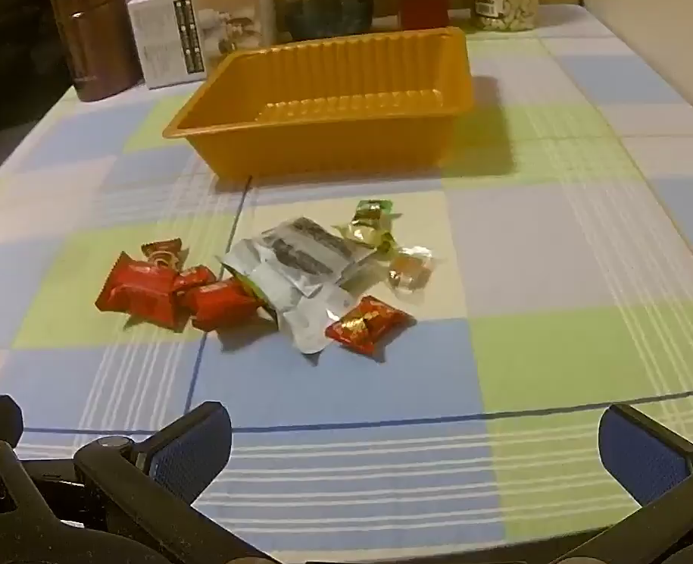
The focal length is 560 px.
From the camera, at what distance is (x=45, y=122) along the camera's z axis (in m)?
0.74

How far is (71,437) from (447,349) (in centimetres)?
24.5

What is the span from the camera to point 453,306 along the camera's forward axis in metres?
0.36

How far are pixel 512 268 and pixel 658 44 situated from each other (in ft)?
1.40

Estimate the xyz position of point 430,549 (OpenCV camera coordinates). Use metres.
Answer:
(0.036, 0.124, 0.242)

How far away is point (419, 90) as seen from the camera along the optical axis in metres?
0.60

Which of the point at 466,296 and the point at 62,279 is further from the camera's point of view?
the point at 62,279

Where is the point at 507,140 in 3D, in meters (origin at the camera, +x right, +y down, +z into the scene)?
(0.146, -0.131, 0.498)

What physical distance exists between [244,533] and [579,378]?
0.655 ft

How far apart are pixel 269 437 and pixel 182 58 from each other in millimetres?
593

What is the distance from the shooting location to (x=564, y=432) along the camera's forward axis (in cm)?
27.4

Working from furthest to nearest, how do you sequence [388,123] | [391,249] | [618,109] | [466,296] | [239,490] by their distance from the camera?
[618,109]
[388,123]
[391,249]
[466,296]
[239,490]

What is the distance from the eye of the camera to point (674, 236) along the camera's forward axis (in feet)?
1.21

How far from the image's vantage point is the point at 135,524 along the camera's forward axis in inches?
2.71

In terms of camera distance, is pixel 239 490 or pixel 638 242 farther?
pixel 638 242

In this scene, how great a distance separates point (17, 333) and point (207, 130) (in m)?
0.23

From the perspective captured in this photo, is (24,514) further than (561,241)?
No

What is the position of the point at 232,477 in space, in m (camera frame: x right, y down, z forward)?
(-0.063, 0.105, 0.290)

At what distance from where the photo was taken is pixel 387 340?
1.128 feet

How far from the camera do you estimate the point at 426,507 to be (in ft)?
0.85

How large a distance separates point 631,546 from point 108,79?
85.1 cm

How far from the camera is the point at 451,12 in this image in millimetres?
800

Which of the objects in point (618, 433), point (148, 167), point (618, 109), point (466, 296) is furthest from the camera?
point (148, 167)
